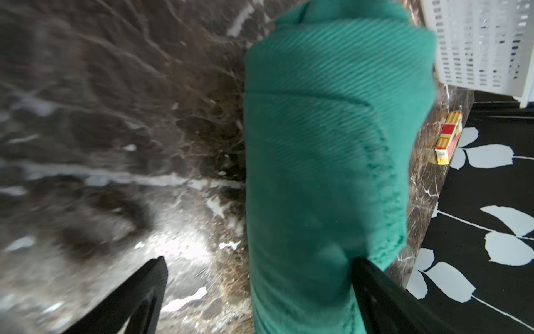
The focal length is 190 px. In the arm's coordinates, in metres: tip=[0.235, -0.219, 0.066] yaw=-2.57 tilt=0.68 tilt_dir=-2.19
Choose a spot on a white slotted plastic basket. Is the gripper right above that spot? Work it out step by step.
White slotted plastic basket: pixel (484, 31)
Spot straight below the gripper: (219, 222)
Gap right in the image ≈ 0.287 m
Gap up in the image ≈ 0.154 m
Image right, in the arm's axes = (cos(yaw), sin(yaw)) = (cos(-2.57), sin(-2.57)) = (-0.841, -0.541)
Image up, in the arm's axes = (-sin(yaw), cos(yaw)) = (0.541, -0.841)
Move = gap right × image right + gap up × image up = 0.287 × (-0.841, -0.541) + 0.154 × (0.541, -0.841) = (-0.158, -0.285) m
New position = tip + move = (0.235, -0.219) + (-0.158, -0.285) = (0.077, -0.504) m
Length of the move = √((-0.158)² + (-0.285)²) = 0.326 m
Lined up (within 0.02 m)? 0.326 ≥ 0.02, so no
